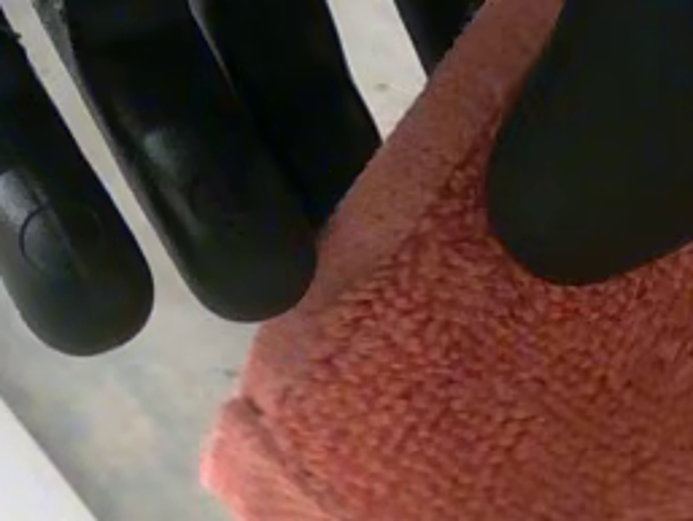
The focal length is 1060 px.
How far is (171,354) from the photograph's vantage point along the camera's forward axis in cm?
75.4

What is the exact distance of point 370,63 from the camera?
0.74m

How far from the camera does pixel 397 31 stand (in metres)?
0.73

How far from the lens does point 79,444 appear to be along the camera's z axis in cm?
77.3

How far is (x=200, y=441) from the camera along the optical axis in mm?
715

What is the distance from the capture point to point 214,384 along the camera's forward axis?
726 mm
